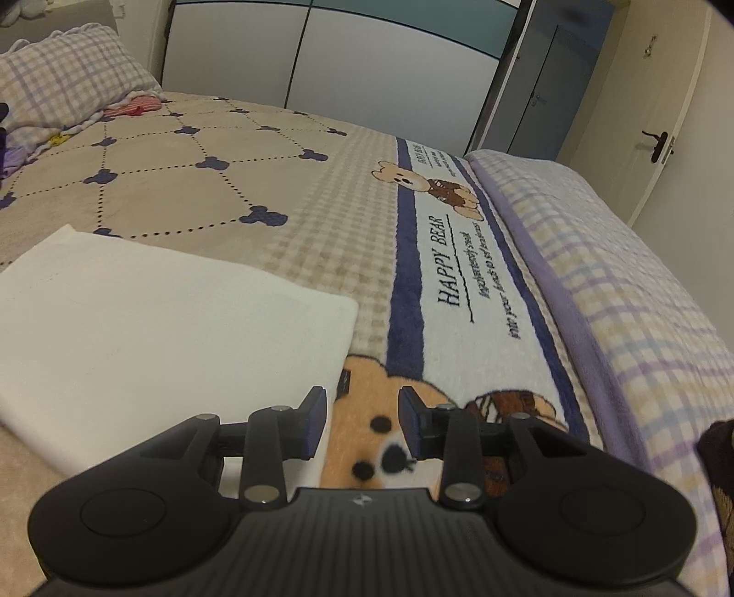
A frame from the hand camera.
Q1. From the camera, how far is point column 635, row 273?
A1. The depth is 464 millimetres.

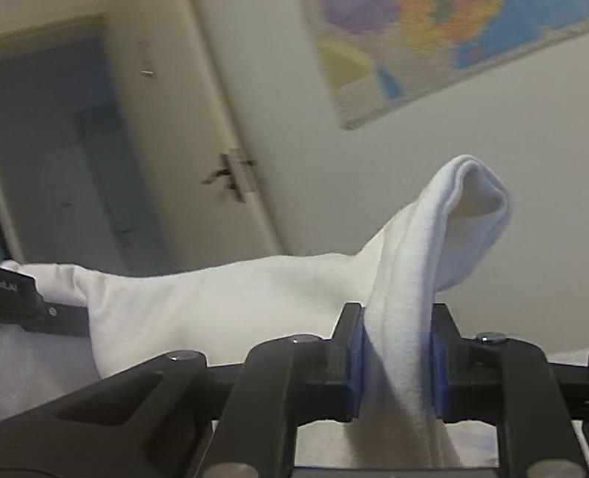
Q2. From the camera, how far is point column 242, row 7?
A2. The depth is 1822 millimetres.

